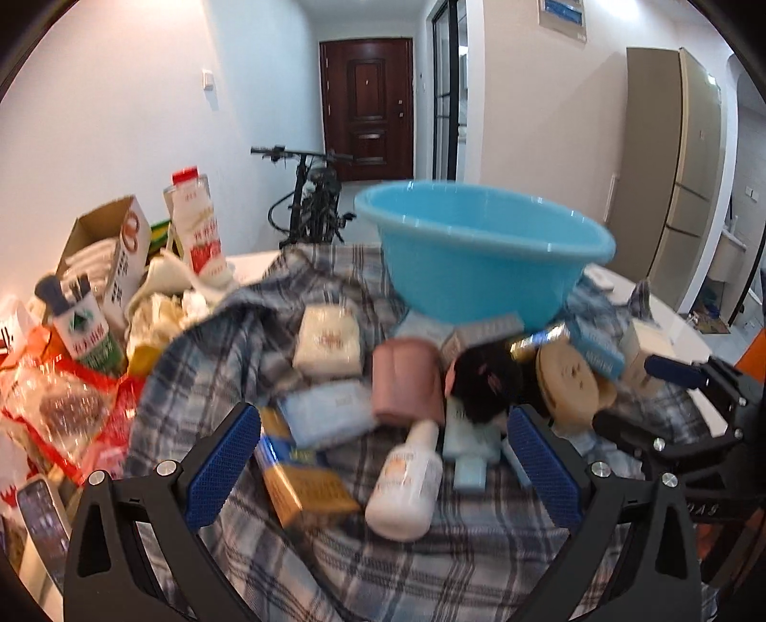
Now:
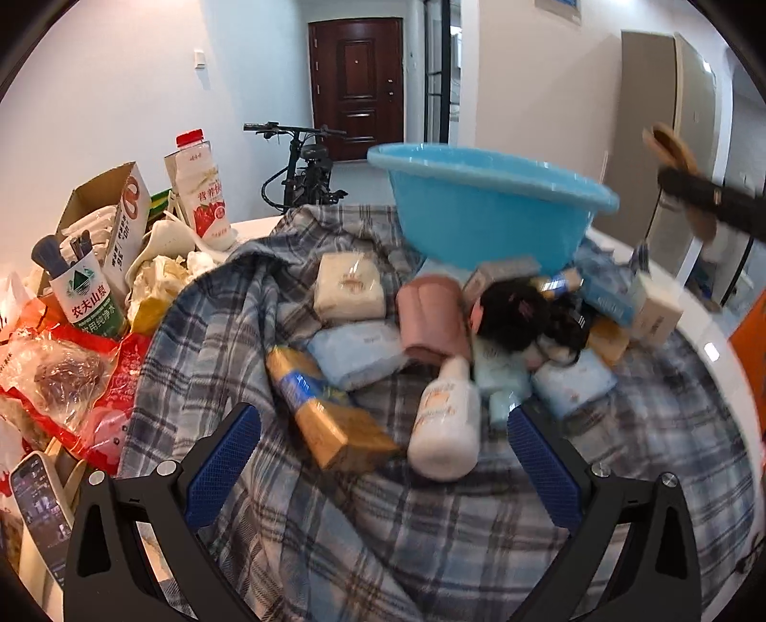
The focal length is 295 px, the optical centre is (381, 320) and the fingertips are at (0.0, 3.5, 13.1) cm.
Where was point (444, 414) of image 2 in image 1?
[400, 484]
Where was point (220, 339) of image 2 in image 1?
[207, 388]
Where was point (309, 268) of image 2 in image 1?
[296, 316]
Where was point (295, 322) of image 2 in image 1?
[278, 373]
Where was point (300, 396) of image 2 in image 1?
[268, 459]
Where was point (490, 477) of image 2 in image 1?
[448, 538]
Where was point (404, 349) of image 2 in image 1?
[373, 413]
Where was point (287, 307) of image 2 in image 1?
[272, 357]
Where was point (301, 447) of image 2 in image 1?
[269, 501]
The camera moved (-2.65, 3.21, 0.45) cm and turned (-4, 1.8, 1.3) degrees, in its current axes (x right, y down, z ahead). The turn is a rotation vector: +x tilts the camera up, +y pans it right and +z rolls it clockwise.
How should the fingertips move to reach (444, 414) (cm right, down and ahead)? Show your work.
In image 1: (400, 484)
Lens distortion: significant, but it mostly cancels in the depth
With the camera's turn undone = (400, 484) rotated by (4, -1.8, -1.3) degrees = (394, 457)
Shift in x = 394 - 444 = -50 px
Pixels from centre = 394 - 381 = 13 px
Depth = (focal length * move right - pixels from centre * move ahead) / shift = (295 * (-2.65) - 13 * 0.45) / (-50) = (-781.75 - 5.85) / (-50) = -787.6 / (-50) = 15.8 cm
Right of the camera ~ 3.6 cm
Down from the camera ~ 5.3 cm
From the fingertips = (right, down, depth) - fingertips = (3.6, 5.3, 15.8) - (0.0, 3.5, 13.1) = (3.6, 1.8, 2.7) cm
Would the fingertips close on that exact spot? no
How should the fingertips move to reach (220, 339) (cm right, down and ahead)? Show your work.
In image 1: (207, 388)
Lens distortion: too large to triangulate
Estimated depth ~ 21.5 cm
Right of the camera ~ -13.1 cm
Down from the camera ~ 1.6 cm
From the fingertips = (right, down, depth) - fingertips = (-13.1, 1.6, 21.5) - (0.0, 3.5, 13.1) = (-13.1, -1.9, 8.4) cm
Would the fingertips close on that exact spot? no
